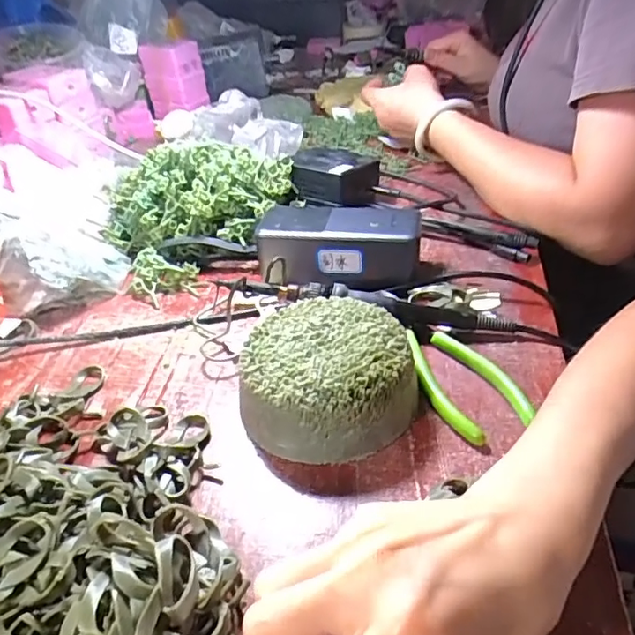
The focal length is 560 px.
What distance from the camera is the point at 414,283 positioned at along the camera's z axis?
1.423ft

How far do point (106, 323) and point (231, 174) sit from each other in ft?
0.544

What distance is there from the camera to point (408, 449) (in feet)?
1.052

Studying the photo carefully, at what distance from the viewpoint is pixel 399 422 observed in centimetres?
32.7

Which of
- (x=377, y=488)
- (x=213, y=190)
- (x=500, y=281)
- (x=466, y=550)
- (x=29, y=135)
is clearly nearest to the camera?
(x=466, y=550)

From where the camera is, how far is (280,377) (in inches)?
12.41

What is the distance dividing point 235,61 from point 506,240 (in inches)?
21.28

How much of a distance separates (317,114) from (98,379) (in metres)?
0.542

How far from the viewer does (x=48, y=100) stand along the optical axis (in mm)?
573

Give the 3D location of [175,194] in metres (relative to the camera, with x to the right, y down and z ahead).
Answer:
(-0.123, -0.107, 0.484)

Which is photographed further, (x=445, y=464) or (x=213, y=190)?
(x=213, y=190)

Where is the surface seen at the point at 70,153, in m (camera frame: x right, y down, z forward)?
(-0.251, -0.167, 0.566)

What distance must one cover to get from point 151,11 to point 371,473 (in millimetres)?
727

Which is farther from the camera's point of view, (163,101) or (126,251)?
(163,101)

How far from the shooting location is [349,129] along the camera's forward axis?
73.8 centimetres

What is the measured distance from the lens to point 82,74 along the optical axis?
2.022ft

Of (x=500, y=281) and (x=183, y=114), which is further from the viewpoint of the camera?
(x=183, y=114)

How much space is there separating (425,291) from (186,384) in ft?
0.611

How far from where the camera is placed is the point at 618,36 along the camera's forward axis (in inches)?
15.61

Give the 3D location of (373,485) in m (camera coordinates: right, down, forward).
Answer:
(0.030, 0.091, 0.303)

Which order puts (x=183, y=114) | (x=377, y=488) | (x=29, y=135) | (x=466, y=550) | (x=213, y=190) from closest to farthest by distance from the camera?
(x=466, y=550), (x=377, y=488), (x=213, y=190), (x=29, y=135), (x=183, y=114)

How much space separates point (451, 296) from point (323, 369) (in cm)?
14.8

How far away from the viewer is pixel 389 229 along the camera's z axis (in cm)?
42.9
